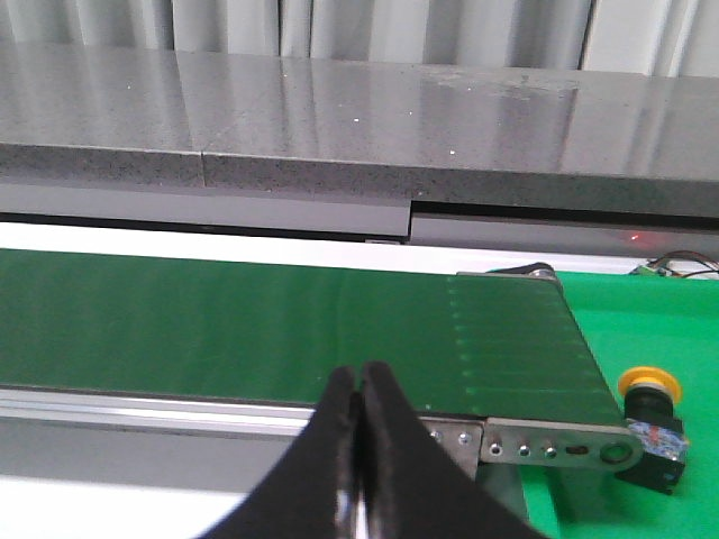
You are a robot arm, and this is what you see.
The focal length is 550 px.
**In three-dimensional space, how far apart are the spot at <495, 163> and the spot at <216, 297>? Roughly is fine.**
0.33 metres

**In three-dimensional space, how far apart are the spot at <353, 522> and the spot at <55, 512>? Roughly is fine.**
0.32 metres

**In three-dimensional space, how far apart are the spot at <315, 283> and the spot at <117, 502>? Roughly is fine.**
0.18 metres

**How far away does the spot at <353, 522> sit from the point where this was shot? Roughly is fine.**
0.06 metres

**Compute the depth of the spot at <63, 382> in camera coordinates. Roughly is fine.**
0.31 metres

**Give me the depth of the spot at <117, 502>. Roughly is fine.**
0.32 metres

